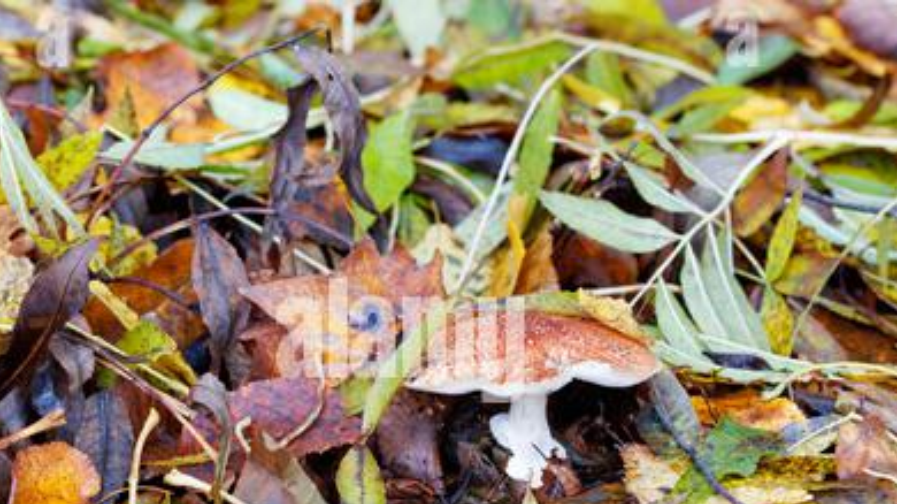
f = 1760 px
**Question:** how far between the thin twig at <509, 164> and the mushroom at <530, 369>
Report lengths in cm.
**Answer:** roughly 17.3 centimeters

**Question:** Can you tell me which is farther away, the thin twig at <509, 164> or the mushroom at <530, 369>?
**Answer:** the thin twig

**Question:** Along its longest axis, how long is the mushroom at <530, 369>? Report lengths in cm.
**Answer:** roughly 7.8 centimeters

